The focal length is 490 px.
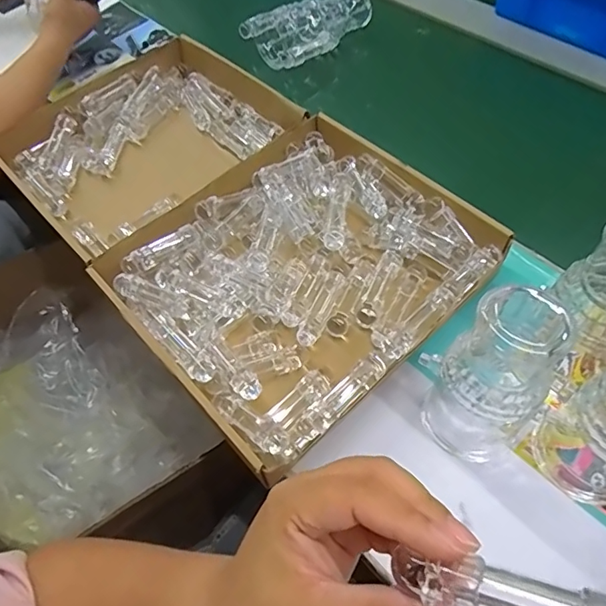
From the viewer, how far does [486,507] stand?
39.7 centimetres

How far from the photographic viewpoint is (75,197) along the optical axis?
610 millimetres

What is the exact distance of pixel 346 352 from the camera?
0.472m

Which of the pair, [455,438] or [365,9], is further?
[365,9]

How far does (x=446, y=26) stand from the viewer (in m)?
0.803

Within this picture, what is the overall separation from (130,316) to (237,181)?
7.77 inches

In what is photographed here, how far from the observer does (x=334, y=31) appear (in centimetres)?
73.4

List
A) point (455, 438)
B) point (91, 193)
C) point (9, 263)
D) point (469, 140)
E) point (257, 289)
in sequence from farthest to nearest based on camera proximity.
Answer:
1. point (469, 140)
2. point (9, 263)
3. point (91, 193)
4. point (257, 289)
5. point (455, 438)

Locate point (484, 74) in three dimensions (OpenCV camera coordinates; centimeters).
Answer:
(31.1, -39.2, 84.9)

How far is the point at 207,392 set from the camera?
0.447 m

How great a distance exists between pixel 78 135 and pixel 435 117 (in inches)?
23.27

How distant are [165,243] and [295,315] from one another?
156mm

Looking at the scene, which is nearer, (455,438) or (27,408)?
(455,438)

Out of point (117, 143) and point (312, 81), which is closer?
point (117, 143)

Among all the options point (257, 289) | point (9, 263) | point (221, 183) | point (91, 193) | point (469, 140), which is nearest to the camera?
point (257, 289)

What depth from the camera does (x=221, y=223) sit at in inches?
20.34

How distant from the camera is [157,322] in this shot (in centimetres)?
45.9

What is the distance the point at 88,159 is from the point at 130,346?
286 millimetres

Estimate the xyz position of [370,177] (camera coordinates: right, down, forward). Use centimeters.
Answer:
(7.3, -13.7, 54.2)

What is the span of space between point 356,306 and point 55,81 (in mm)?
576

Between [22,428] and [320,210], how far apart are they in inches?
19.94

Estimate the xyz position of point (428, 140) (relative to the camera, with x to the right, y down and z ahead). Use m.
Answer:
(0.228, -0.295, 0.898)

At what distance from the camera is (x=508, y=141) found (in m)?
0.889
